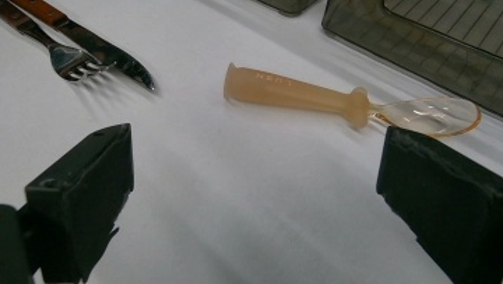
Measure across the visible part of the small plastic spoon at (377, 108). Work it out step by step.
True size ≈ 13.7 cm
Edges: (225, 86), (478, 123)
Size in the image = √((478 − 225)² + (123 − 86)²) = 256 px
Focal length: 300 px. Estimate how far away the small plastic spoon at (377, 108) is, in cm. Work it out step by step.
Distance from the camera = focal length × true size ÷ size in the image = 300 × 13.7 ÷ 256 = 16.1 cm
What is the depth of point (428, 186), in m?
0.07
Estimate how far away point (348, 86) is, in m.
0.18
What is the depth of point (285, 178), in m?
0.14
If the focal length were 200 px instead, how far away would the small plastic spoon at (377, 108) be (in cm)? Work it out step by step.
Distance from the camera = focal length × true size ÷ size in the image = 200 × 13.7 ÷ 256 = 10.7 cm
